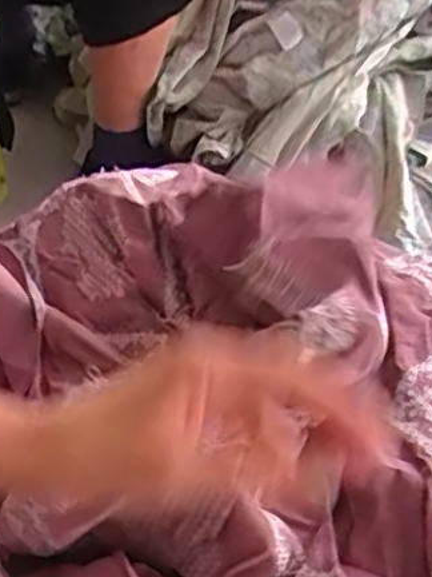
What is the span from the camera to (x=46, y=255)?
0.603m

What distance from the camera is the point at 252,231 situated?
0.520 m

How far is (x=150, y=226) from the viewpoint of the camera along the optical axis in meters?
0.582

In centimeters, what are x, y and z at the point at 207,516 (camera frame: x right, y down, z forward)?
(-0.4, 11.5, 40.7)

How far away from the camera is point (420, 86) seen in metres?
1.269

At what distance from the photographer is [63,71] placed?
1.472 meters

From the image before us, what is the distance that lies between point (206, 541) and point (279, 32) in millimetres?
877

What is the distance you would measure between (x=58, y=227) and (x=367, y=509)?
0.308 metres

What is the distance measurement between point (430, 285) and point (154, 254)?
0.188 m

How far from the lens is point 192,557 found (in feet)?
1.385

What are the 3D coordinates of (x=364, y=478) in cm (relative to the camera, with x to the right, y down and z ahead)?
(8.0, 10.3, 44.2)

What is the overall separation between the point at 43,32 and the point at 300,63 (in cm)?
52.6

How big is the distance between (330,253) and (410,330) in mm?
84

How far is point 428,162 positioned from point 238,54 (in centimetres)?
29.2

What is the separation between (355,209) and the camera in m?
0.531

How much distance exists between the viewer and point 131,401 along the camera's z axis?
0.314 meters

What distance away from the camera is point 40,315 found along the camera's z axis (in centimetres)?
53.7

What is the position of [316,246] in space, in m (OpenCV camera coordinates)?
(0.058, -0.023, 0.498)
